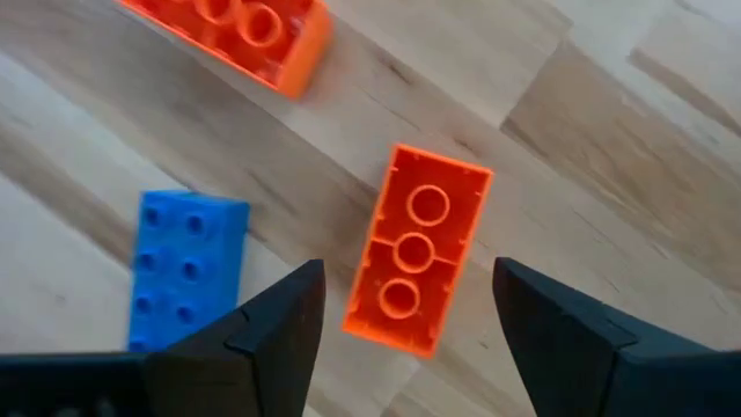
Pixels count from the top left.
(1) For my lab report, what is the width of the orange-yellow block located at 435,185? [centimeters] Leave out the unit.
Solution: 3.2
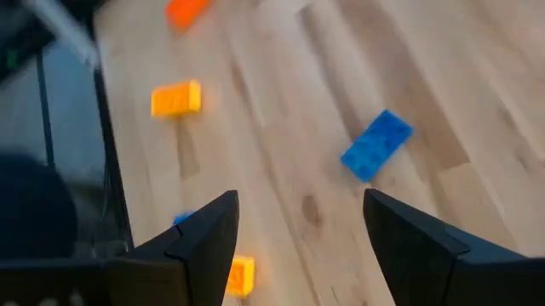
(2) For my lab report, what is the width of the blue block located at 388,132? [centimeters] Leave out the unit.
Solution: 3.1
